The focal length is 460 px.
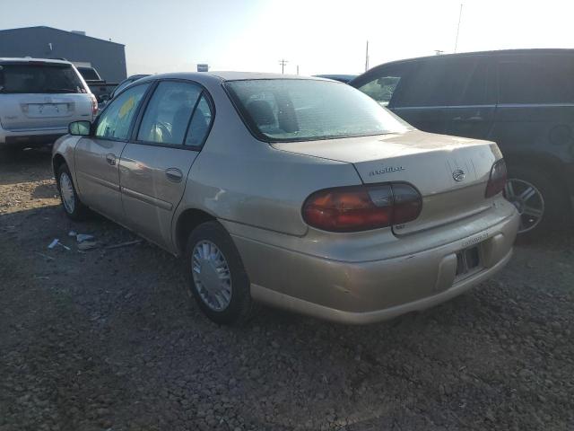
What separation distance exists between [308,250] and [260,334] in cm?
91

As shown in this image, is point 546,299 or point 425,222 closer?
point 425,222

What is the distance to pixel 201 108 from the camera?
9.92 ft

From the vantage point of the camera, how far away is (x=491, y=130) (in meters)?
4.21

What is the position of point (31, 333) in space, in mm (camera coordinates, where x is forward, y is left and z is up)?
(2893, 1600, -740)

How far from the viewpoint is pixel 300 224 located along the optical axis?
7.28ft

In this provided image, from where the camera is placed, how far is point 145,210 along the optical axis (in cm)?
344

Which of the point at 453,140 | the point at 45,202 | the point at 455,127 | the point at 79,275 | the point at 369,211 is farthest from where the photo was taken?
the point at 45,202

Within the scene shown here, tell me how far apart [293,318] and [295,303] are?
2.29ft

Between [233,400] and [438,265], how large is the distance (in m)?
1.22

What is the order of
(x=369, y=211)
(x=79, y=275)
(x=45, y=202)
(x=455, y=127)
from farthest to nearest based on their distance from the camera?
1. (x=45, y=202)
2. (x=455, y=127)
3. (x=79, y=275)
4. (x=369, y=211)

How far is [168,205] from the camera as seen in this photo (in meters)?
3.12

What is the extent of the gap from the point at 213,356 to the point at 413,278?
123 centimetres

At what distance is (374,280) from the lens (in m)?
2.12

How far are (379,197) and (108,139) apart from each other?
274 cm

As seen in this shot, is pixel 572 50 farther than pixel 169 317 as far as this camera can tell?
Yes

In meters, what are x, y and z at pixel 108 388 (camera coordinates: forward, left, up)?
(2.39, 0.92, -0.89)

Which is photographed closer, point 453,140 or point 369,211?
point 369,211

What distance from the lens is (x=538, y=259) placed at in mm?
3877

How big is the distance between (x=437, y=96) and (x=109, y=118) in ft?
10.4

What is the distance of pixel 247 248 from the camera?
8.17ft

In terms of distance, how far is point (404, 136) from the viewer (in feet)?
9.62

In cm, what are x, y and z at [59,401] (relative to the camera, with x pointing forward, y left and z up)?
(229, 113, -92)
